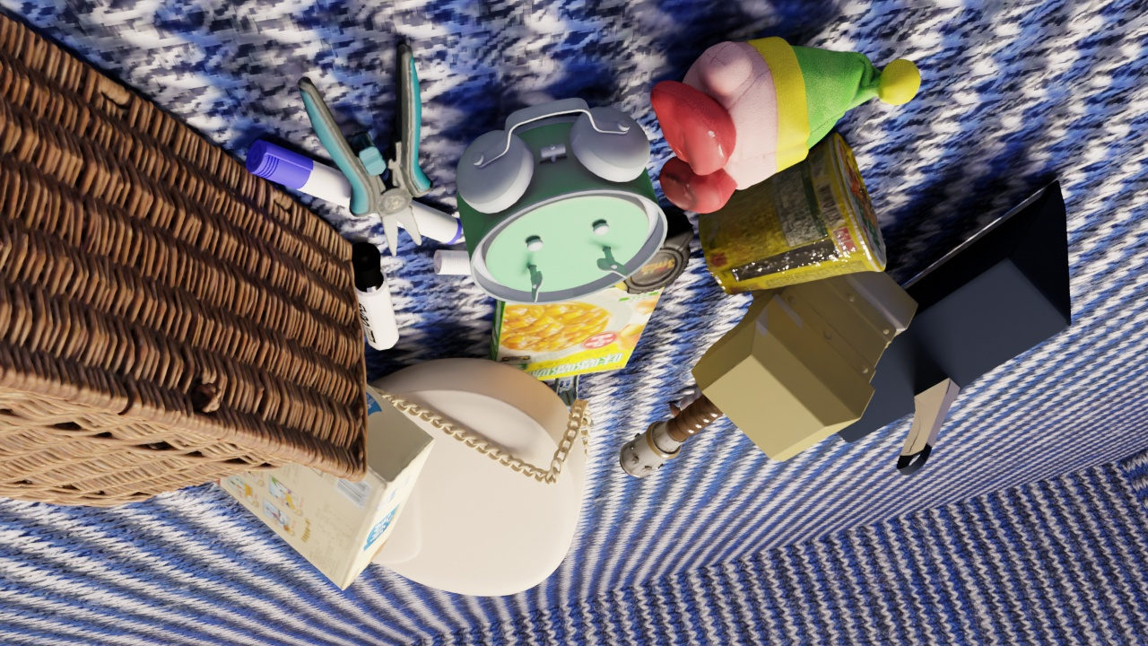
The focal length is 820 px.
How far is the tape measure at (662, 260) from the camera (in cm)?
61.2
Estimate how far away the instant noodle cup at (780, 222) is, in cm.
58.1
